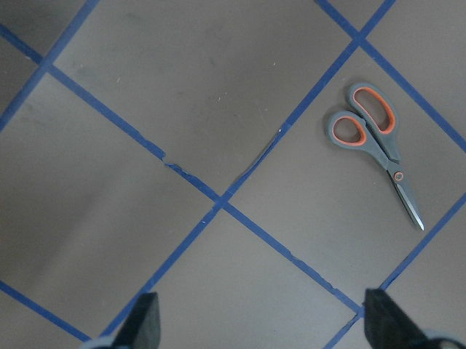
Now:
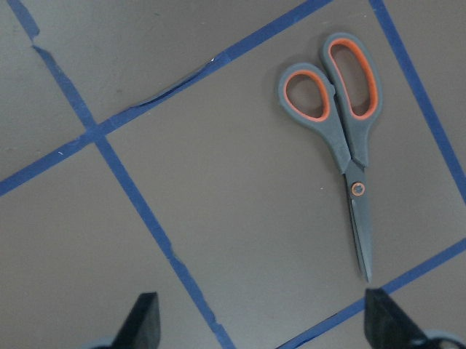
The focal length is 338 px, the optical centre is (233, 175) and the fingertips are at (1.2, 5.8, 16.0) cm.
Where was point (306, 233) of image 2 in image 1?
[372, 214]
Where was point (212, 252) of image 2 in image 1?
[317, 247]
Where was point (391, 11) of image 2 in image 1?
[385, 55]
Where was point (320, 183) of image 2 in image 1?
[372, 180]
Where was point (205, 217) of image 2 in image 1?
[306, 227]
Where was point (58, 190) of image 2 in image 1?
[210, 245]
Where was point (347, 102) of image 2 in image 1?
[375, 125]
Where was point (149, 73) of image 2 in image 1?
[242, 153]
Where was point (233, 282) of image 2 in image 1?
[336, 260]
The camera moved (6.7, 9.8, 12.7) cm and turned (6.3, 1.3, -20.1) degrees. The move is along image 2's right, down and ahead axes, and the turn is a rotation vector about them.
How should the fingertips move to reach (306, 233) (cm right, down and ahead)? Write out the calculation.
Match in image 1: (372, 214)
Lens distortion: small
Without the rotation = (372, 214) rotated by (-6.3, -1.3, 20.1) degrees = (338, 296)
Shift in y = 296 - 233 = 63 px
Pixels from centre = 296 - 175 = 121 px
Depth = (focal length × move down - pixels from centre × move ahead) / shift = (338 × 9.8 - 121 × 12.7) / 63 = (3312.4 - 1536.7) / 63 = 1775.7 / 63 = 28.2 cm
Right of the camera = (x - centre x) × depth / focal length = (306 - 233) × 28.2 / 338 = 6.1 cm
Down from the camera = (y - centre y) × depth / focal length = (233 - 175) × 28.2 / 338 = 4.8 cm
From the fingertips = (right, down, depth) - fingertips = (6.1, 4.8, 28.2) - (1.2, 5.8, 16.0) = (4.9, -1.0, 12.2) cm
Would closing now pinch that exact spot? no
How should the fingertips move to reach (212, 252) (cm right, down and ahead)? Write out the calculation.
Match in image 1: (317, 247)
Lens distortion: small
Without the rotation = (317, 247) rotated by (-6.3, -1.3, 20.1) degrees = (275, 310)
Shift in x = 275 - 212 = 63 px
Pixels from centre = 275 - 233 = 42 px
Depth = (focal length × move right - pixels from centre × move ahead) / shift = (338 × 6.7 - 42 × 12.7) / 63 = (2264.6 - 533.4) / 63 = 1731.2 / 63 = 27.5 cm
Right of the camera = (x - centre x) × depth / focal length = (212 - 233) × 27.5 / 338 = -1.7 cm
Down from the camera = (y - centre y) × depth / focal length = (252 - 175) × 27.5 / 338 = 6.3 cm
From the fingertips = (right, down, depth) - fingertips = (-1.7, 6.3, 27.5) - (1.2, 5.8, 16.0) = (-2.9, 0.5, 11.5) cm
Would closing now pinch that exact spot? no
